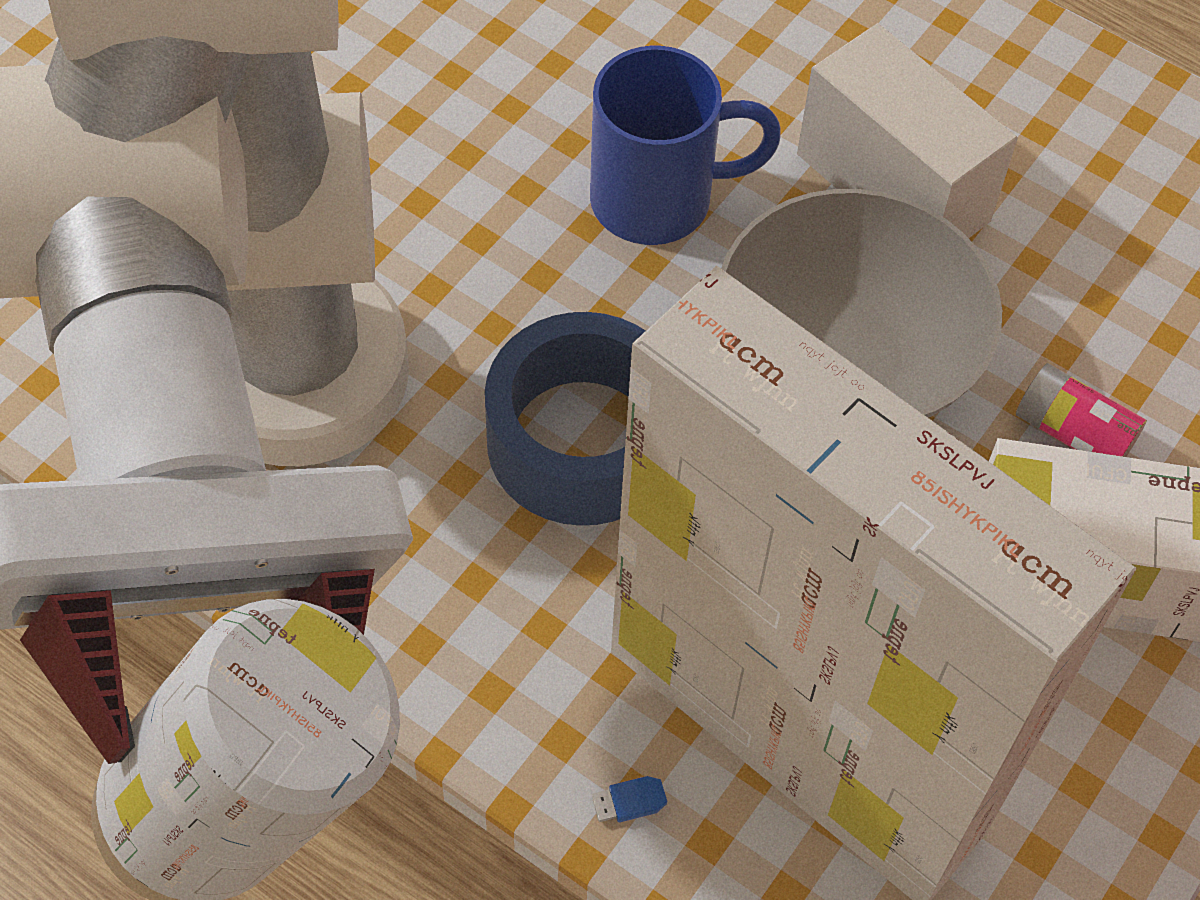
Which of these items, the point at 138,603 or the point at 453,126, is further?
the point at 453,126

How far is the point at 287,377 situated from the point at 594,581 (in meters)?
0.191

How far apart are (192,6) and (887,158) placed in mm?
491

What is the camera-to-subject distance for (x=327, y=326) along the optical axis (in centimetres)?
99.6

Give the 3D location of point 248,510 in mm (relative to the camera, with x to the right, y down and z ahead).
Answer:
(-128, 22, 712)

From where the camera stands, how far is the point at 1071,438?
1049 mm

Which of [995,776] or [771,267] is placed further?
[771,267]

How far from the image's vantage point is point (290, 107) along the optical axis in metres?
0.820

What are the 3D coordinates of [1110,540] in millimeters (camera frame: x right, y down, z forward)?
(249, 44, 958)

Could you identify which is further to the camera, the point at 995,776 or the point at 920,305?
the point at 920,305

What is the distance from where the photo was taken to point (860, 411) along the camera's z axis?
2.433 feet

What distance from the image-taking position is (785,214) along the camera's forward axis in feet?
3.552

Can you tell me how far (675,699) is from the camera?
0.979m

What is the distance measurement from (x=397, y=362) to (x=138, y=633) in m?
0.863

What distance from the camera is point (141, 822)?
0.679 metres

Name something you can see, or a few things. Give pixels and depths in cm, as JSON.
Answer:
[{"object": "mug", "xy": [663, 172], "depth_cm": 107.4}]

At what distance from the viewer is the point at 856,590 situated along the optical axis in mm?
762

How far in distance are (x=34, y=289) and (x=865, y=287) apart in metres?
0.503
